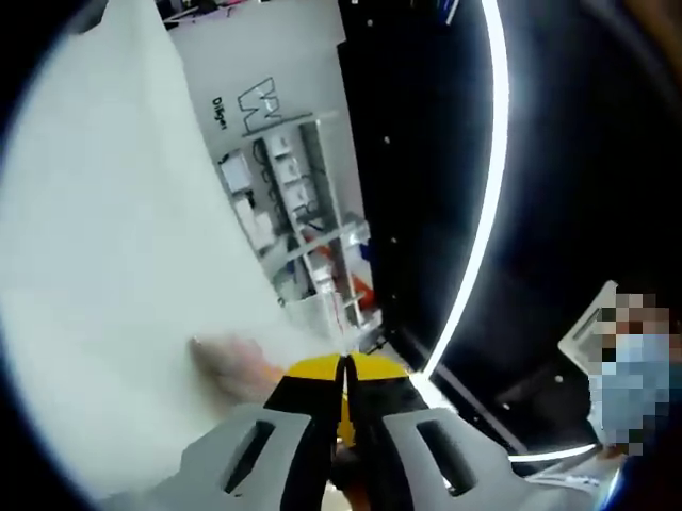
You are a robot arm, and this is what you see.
What's the distance to pixel (297, 219) from the camera position?
(A) 2.2 m (B) 3.6 m
B
I'd like the distance from the camera to pixel (203, 86).
(A) 1.6 m (B) 2.8 m
A
If you measured from the camera, would pixel (383, 314) or pixel (181, 294) be closer?
(A) pixel (383, 314) (B) pixel (181, 294)
B
Is pixel (207, 134) farther from the camera than pixel (507, 357), or is it the other way around?
(A) pixel (507, 357) (B) pixel (207, 134)
A
depth of pixel (331, 149)
(A) 1.4 m (B) 3.1 m (C) 0.7 m (D) 6.7 m
B
need distance pixel (383, 314) to pixel (203, 86)
(A) 8.9 m (B) 3.5 m (C) 2.2 m (D) 5.6 m
D
